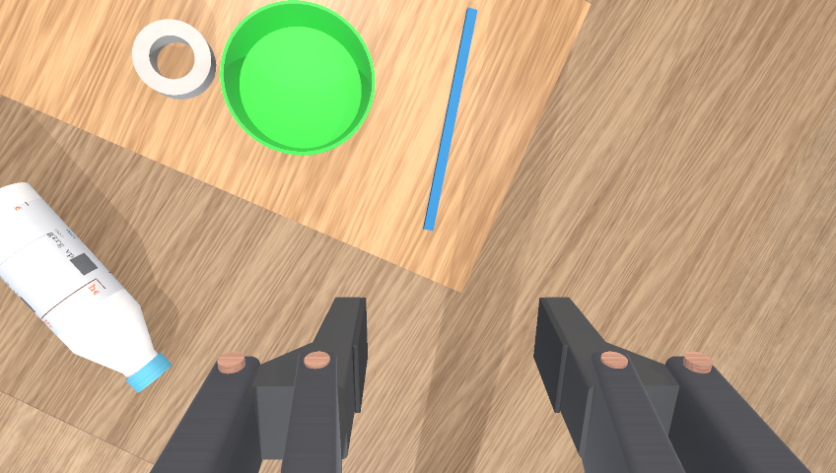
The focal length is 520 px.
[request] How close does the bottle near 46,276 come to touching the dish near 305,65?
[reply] approximately 14.5 centimetres
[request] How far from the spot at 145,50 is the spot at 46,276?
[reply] approximately 17.5 centimetres
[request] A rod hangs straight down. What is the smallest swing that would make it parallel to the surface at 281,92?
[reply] approximately 90 degrees
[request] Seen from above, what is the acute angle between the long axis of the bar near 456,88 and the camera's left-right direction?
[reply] approximately 79 degrees
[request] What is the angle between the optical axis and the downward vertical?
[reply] approximately 11 degrees
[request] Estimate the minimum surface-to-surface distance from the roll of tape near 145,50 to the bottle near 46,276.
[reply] approximately 11.0 centimetres
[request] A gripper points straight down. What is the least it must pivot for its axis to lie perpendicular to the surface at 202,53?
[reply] approximately 0 degrees
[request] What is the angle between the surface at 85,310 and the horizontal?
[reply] approximately 18 degrees
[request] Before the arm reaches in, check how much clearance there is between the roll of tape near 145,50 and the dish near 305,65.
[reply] approximately 1.2 centimetres
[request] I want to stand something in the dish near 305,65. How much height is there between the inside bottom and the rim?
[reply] approximately 3.6 centimetres
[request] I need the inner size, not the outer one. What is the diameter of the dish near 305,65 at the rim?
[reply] approximately 10.8 centimetres
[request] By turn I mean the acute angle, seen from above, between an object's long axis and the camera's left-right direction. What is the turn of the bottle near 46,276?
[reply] approximately 52 degrees
